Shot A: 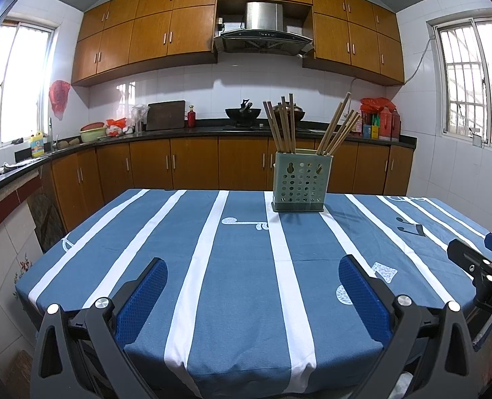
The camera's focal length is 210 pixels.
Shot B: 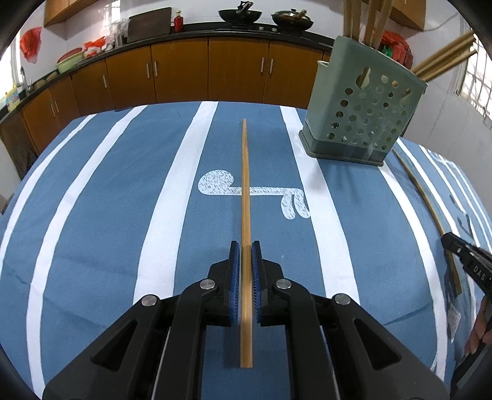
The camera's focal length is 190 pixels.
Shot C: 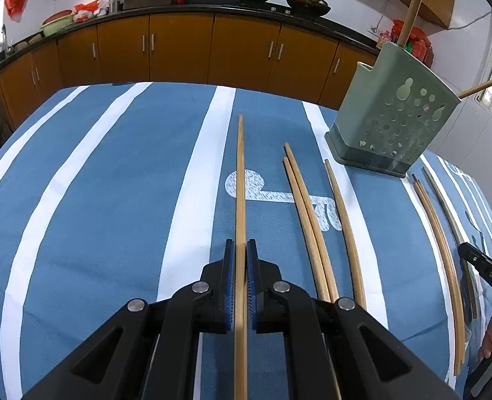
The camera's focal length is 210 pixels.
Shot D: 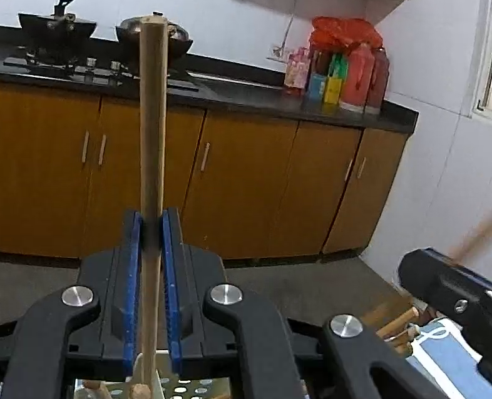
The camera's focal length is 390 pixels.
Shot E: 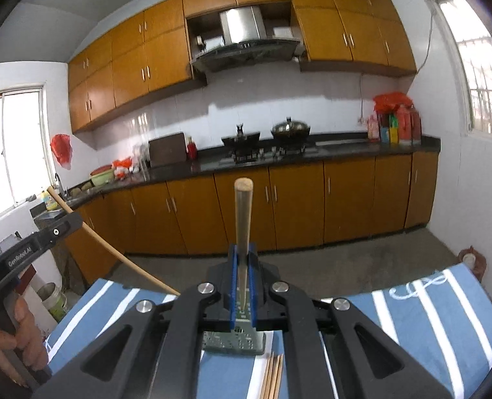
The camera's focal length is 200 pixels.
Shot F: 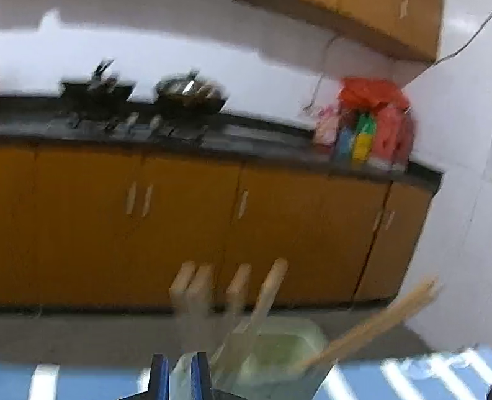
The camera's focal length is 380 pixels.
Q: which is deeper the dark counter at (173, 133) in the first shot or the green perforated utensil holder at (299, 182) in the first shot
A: The dark counter.
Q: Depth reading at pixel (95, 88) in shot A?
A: 1.76 meters.
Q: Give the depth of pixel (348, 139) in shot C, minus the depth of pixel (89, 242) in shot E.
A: -1.11 meters.
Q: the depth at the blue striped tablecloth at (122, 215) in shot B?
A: 0.14 meters.
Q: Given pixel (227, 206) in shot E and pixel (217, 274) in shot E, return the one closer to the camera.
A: Pixel (217, 274) in shot E.
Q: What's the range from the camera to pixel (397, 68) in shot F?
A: 2.31 meters.
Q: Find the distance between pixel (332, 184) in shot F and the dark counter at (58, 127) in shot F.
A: 1.17 meters.
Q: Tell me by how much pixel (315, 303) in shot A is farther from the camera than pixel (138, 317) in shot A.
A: 0.16 meters.
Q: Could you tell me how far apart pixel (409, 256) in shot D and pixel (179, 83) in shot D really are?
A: 1.42 meters.
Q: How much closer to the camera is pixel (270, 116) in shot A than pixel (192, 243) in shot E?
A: 1.24 meters.
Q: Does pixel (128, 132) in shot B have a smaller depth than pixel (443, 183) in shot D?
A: Yes.
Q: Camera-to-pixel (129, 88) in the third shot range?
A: 0.25 meters.
